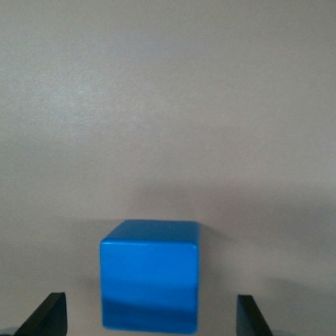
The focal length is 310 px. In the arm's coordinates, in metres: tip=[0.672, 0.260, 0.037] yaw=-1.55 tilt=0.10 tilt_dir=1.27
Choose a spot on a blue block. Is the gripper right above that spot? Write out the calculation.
Blue block: at (151, 275)
Going straight down, the gripper lands at: (154, 303)
Offset right in the image ≈ 0.001 m
Offset up in the image ≈ 0.021 m
Image right, in the arm's axes = (cos(yaw), sin(yaw)) = (cos(-1.55), sin(-1.55)) = (0.021, -1.000)
Image up, in the arm's axes = (-sin(yaw), cos(yaw)) = (1.000, 0.021)
Move = offset right × image right + offset up × image up = 0.001 × (0.021, -1.000) + 0.021 × (1.000, 0.021) = (0.021, -0.001) m
Target = tip + move = (0.672, 0.260) + (0.021, -0.001) = (0.693, 0.259) m
Length of the move = √(0.021² + (-0.001)²) = 0.021 m
Lined up (within 0.02 m)? 0.021 ≥ 0.02, so no
